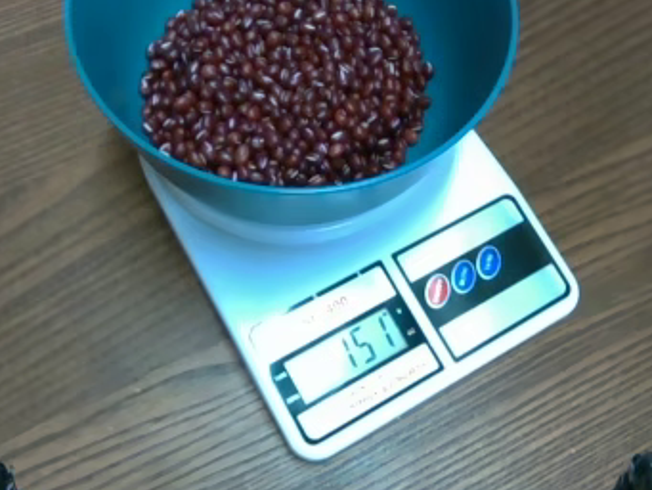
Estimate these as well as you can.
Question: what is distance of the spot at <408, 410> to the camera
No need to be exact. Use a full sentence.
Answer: Measured from the camera, the spot at <408, 410> is 27 centimetres away.

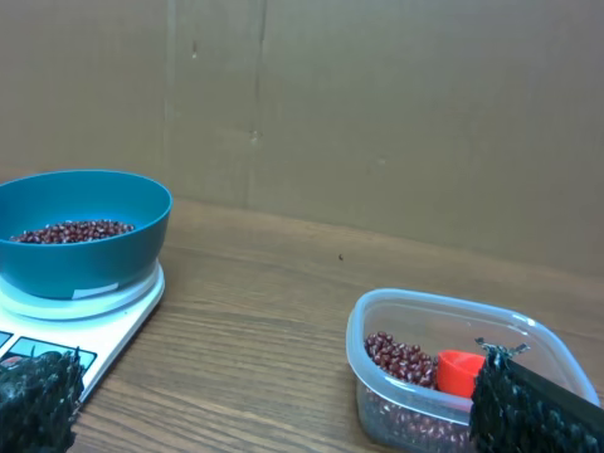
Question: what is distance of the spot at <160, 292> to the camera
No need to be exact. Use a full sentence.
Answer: Measured from the camera, the spot at <160, 292> is 39 centimetres away.

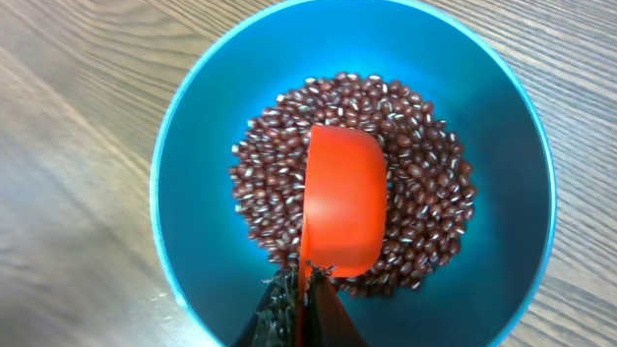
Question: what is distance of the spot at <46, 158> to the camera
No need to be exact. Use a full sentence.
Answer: Measured from the camera, the spot at <46, 158> is 31 centimetres away.

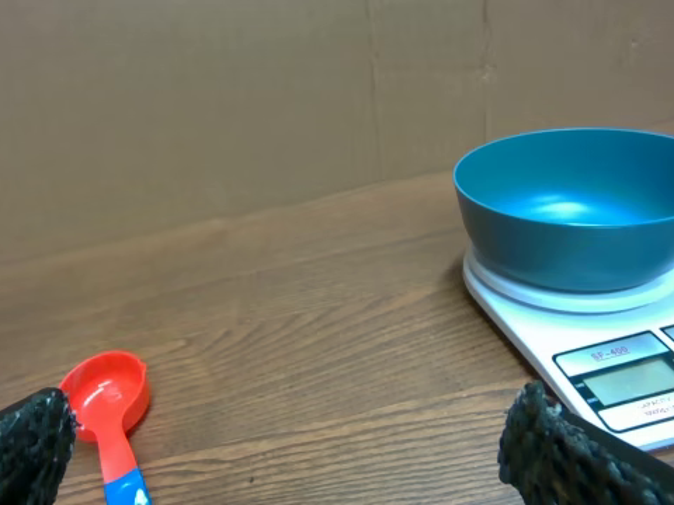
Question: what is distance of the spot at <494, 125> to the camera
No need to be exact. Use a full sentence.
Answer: Measured from the camera, the spot at <494, 125> is 63 centimetres away.

